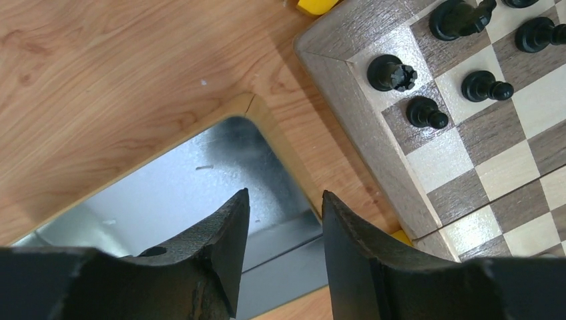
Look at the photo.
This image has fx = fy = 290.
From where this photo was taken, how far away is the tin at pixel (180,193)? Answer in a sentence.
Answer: The tin at pixel (180,193) is at a depth of 19.4cm.
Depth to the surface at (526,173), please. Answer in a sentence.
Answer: From the viewpoint of this photo, the surface at (526,173) is 16.8cm away.
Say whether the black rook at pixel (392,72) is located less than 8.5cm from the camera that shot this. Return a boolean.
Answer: False
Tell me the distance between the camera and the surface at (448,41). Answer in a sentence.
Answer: The surface at (448,41) lies at roughly 13.8cm from the camera.
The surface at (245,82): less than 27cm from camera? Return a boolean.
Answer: True
